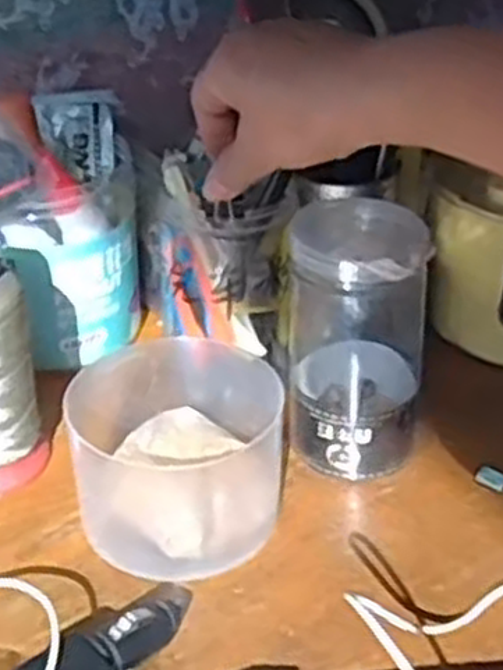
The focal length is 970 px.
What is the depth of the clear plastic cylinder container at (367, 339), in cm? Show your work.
Edge pixels: (360, 196), (352, 481)
Real size ≈ 13.8 cm
Size in the image = √((360 - 352)² + (481 - 196)²) = 285 px
Distance from the camera = focal length · real size / size in the image = 970 · 13.8 / 285 = 47.0 cm
